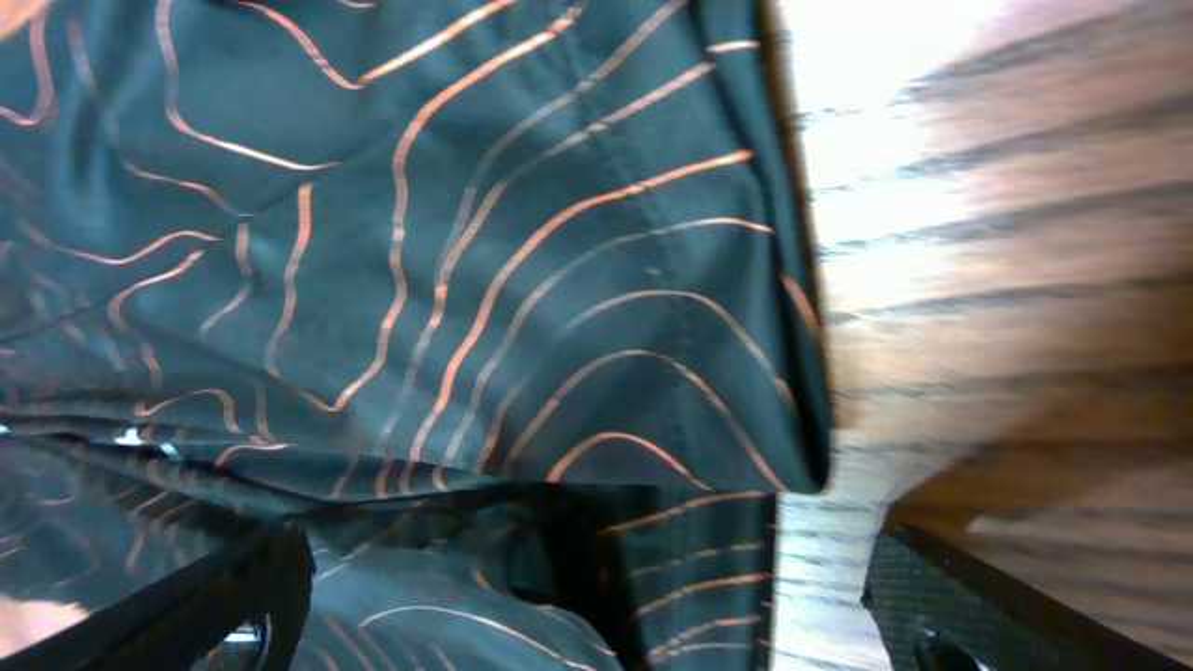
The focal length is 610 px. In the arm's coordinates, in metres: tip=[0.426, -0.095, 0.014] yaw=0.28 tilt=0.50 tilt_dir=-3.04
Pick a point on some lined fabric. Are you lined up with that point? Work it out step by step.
Lined fabric: at (407, 308)
Where the gripper would land: (648, 482)
Gap right in the picture ≈ -0.060 m
Gap up in the picture ≈ 0.024 m
Picture right, in the arm's axes = (cos(yaw), sin(yaw)) = (cos(0.28), sin(0.28)) = (0.961, 0.276)
Picture up, in the arm's axes = (-sin(yaw), cos(yaw)) = (-0.276, 0.961)
Move = gap right × picture right + gap up × picture up = -0.060 × (0.961, 0.276) + 0.024 × (-0.276, 0.961) = (-0.064, 0.007) m
Goal = tip + move = (0.426, -0.095) + (-0.064, 0.007) = (0.362, -0.088) m
Distance to move = √((-0.064)² + 0.007²) = 0.064 m
Lined up (within 0.02 m)? 0.064 ≥ 0.02, so no
